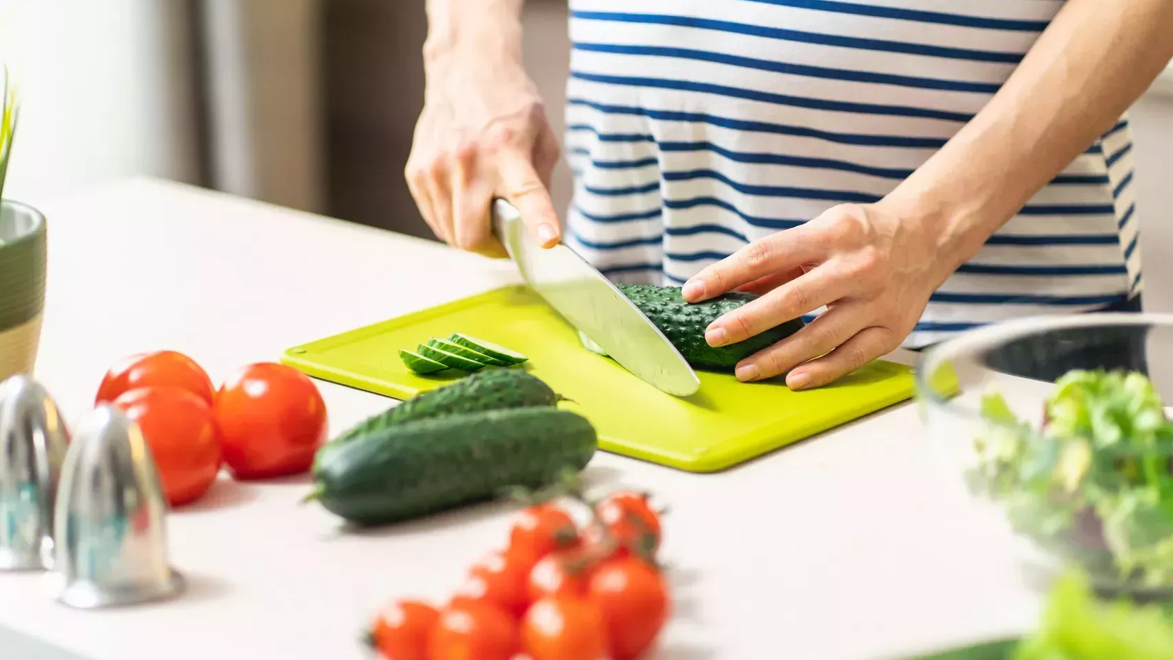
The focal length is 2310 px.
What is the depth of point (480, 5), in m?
1.716
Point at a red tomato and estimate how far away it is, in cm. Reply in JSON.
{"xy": [155, 375], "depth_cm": 124.6}
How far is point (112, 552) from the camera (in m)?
1.070
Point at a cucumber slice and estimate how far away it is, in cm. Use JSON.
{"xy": [465, 353], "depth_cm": 137.8}
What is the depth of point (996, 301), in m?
1.655
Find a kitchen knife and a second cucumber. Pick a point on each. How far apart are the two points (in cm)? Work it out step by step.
Kitchen knife: at (594, 306), depth ≈ 141.5 cm
Second cucumber: at (449, 462), depth ≈ 114.5 cm
Difference across the image ≈ 11.1 cm
Depth difference = 141.5 − 114.5 = 27.0 cm
Total distance = √(difference across the image² + depth difference²) = √(11.1² + 27.0²) = 29.2 cm
